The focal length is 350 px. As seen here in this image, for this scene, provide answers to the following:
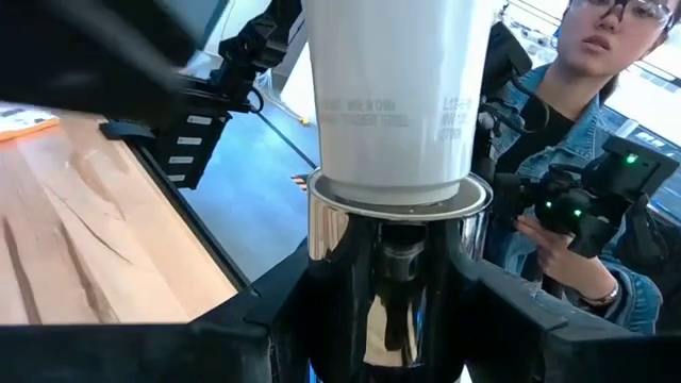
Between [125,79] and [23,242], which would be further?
[23,242]

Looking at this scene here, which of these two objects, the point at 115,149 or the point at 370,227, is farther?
the point at 115,149

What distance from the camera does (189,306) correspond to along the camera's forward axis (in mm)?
281

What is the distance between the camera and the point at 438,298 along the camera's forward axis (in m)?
0.071

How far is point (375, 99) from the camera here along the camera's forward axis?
65mm

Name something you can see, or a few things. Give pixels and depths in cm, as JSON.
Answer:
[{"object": "white frosted lightbulb", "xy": [393, 101], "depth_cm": 6.5}]

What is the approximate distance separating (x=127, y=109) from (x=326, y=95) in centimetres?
4.0

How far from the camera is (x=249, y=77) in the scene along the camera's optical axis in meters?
0.626

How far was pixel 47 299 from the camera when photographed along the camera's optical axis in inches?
8.98

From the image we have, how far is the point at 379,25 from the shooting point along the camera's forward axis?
2.40 inches

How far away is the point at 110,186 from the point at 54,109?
0.325m

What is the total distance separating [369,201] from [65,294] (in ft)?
0.879

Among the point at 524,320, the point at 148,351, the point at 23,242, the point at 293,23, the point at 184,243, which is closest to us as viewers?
the point at 148,351

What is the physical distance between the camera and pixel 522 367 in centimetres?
6.1

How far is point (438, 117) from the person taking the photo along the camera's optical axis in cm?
6.6

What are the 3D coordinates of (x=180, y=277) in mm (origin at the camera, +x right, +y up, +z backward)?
(-142, -71, -299)

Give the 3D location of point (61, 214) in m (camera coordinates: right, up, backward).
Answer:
(-0.236, -0.016, -0.285)
